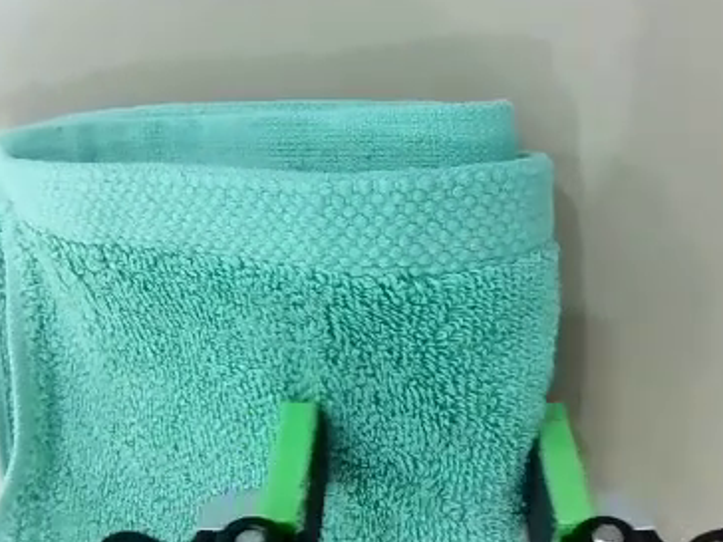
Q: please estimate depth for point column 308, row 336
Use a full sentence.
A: Measured from the camera, point column 308, row 336 is 13.6 cm away.
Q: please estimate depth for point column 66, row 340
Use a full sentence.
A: Measured from the camera, point column 66, row 340 is 17.2 cm away.
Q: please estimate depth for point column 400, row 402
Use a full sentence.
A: Measured from the camera, point column 400, row 402 is 13.4 cm away.
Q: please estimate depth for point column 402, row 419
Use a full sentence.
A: Measured from the camera, point column 402, row 419 is 13.5 cm away.
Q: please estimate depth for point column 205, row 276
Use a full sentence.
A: Measured from the camera, point column 205, row 276 is 14.1 cm away.
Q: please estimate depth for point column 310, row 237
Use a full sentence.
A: Measured from the camera, point column 310, row 237 is 12.5 cm away.
